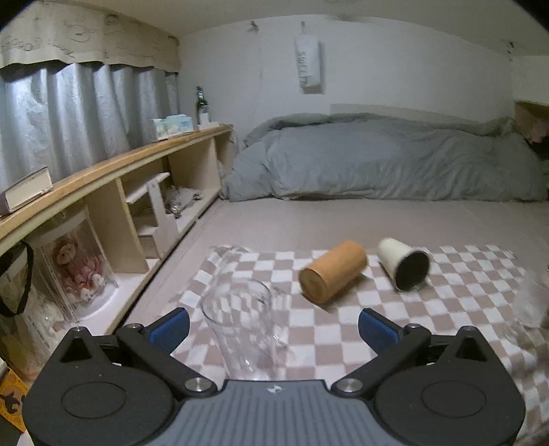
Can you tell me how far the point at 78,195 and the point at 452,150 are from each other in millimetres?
1508

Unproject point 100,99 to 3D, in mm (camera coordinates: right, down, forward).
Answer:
(-658, -570, 676)

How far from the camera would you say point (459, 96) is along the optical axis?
1053 mm

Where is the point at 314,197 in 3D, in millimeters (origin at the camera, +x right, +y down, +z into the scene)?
(173, -226, 1081)

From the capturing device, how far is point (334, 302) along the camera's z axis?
0.429 metres

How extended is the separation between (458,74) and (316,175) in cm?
124.4

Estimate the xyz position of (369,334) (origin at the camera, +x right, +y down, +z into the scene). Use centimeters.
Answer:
(5.1, 4.5, 12.6)

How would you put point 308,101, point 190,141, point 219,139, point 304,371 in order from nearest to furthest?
point 304,371
point 190,141
point 308,101
point 219,139

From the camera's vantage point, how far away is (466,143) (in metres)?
1.026

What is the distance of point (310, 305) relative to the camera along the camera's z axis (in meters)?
0.427

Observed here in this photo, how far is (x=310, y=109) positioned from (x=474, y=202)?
3.265 ft

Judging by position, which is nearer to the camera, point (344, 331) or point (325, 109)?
point (344, 331)

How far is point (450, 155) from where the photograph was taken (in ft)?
3.333

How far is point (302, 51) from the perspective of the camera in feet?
3.328

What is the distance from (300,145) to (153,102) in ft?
2.504

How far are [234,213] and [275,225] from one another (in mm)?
201

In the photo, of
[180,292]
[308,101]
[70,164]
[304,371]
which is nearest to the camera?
[304,371]

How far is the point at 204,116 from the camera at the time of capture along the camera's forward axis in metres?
1.138

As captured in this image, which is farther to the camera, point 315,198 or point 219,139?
point 219,139

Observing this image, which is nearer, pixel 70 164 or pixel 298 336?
pixel 298 336

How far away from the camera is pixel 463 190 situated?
967 mm

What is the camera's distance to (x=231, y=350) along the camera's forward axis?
26.2 cm

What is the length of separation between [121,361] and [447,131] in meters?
1.591
